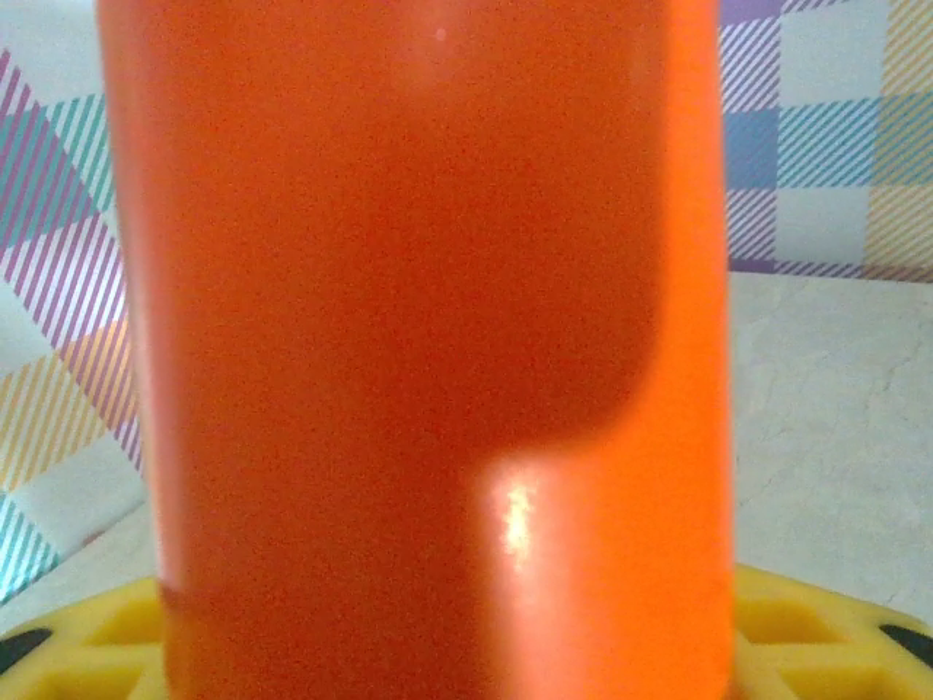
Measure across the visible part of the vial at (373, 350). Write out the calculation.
Real span ≈ 5.3 cm
Endpoints: (139, 356), (725, 342)
Span in the image = sqrt((725 - 139)^2 + (356 - 342)^2) = 586 px
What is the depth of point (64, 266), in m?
0.48
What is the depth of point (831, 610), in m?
0.06
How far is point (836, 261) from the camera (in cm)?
64.5
